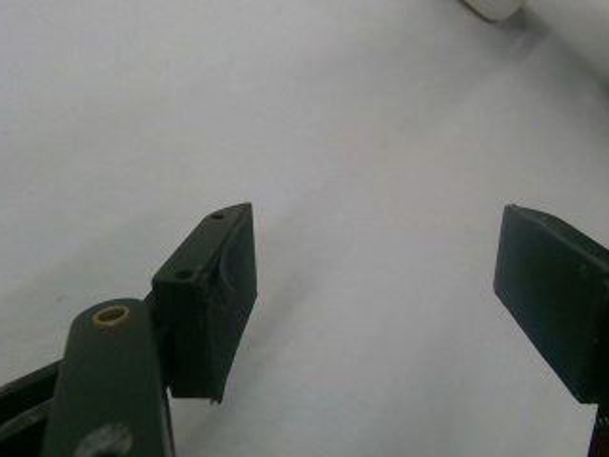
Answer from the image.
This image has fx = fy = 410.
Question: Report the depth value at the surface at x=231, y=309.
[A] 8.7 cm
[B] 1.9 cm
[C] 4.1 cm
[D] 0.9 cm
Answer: A

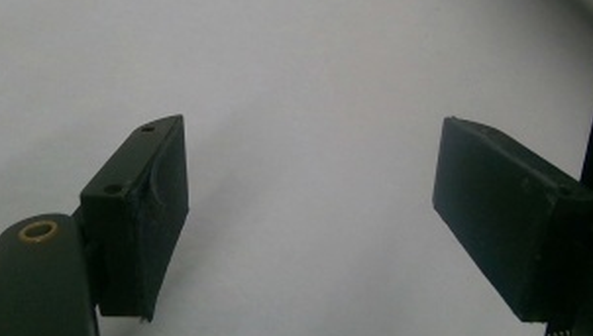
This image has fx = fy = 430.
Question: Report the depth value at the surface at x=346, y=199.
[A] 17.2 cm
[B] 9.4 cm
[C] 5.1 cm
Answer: A

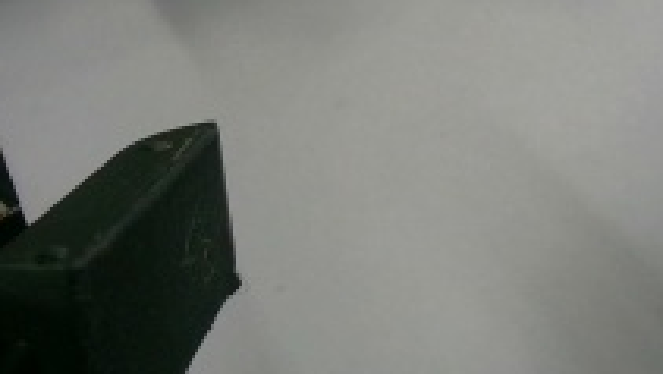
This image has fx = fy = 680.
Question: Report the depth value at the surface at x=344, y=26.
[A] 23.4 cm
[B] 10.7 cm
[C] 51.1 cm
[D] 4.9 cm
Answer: A

